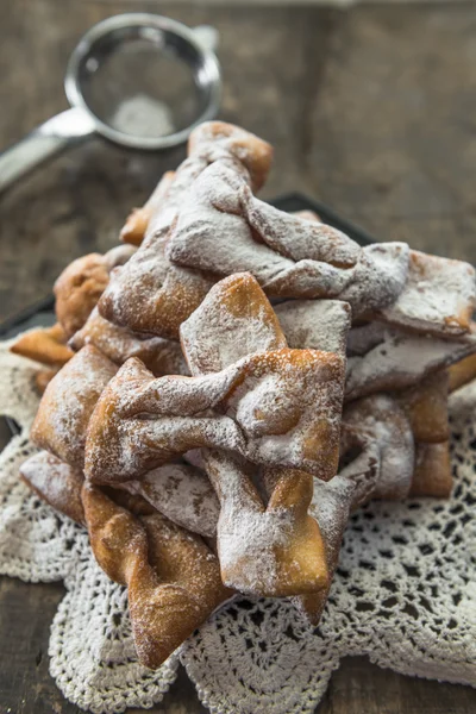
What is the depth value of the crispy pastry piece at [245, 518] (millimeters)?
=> The camera is 416 mm from the crispy pastry piece at [245, 518].
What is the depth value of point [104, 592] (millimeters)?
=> The camera is 474 mm from point [104, 592].
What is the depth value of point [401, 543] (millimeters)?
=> The camera is 490 mm from point [401, 543].
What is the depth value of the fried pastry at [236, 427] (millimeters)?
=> The camera is 409 mm from the fried pastry at [236, 427].
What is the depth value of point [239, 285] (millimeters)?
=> The camera is 423 mm from point [239, 285].
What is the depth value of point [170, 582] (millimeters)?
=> The camera is 441 mm from point [170, 582].
